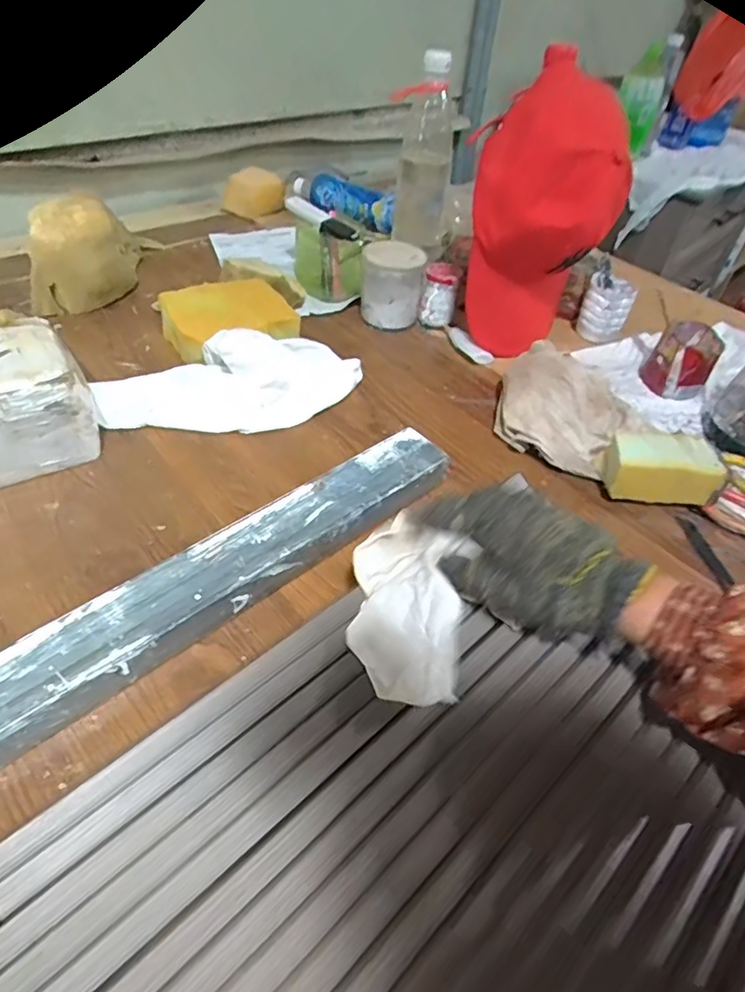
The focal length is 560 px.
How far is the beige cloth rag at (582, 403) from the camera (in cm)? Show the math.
Endpoints: (501, 379), (600, 479)
Physical size: about 15.4 cm
Size in pixels = sqrt((600 - 501)^2 + (479 - 379)^2) = 141 px
Depth = focal length * physical size / size in pixels = 560 * 15.4 / 141 = 61.2 cm
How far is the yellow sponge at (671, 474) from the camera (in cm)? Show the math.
Endpoints: (601, 465), (727, 472)
Physical size: about 12.3 cm
Size in pixels = sqrt((727 - 601)^2 + (472 - 465)^2) = 126 px
Depth = focal length * physical size / size in pixels = 560 * 12.3 / 126 = 54.7 cm
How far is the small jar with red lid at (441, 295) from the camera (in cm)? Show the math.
Endpoints: (444, 262), (431, 329)
Physical size: about 9.3 cm
Size in pixels = sqrt((444 - 431)^2 + (329 - 262)^2) = 68 px
Depth = focal length * physical size / size in pixels = 560 * 9.3 / 68 = 76.6 cm
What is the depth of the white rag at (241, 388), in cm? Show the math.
Endpoints: (90, 383), (359, 383)
Physical size: about 29.2 cm
Size in pixels = 359 - 90 = 269 px
Depth = focal length * physical size / size in pixels = 560 * 29.2 / 269 = 60.8 cm
